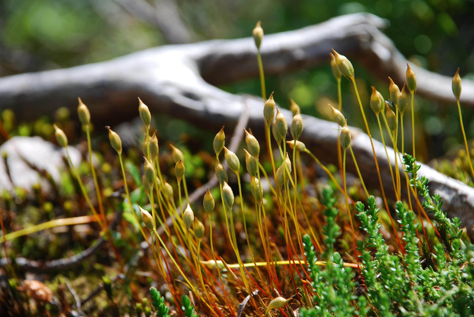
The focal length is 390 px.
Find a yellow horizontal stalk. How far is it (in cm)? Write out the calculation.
Position in the image: (276, 262)
Edges: (202, 262), (355, 264)
Size in the image = √((355 − 202)² + (264 − 262)²) = 153 px
True size ≈ 2.4 cm
Depth = focal length × true size / size in the image = 390 × 2.4 / 153 = 6.1 cm
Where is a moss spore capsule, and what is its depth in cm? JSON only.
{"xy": [269, 110], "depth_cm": 5.3}
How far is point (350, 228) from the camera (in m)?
0.072
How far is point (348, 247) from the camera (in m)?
0.069
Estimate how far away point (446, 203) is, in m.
0.067
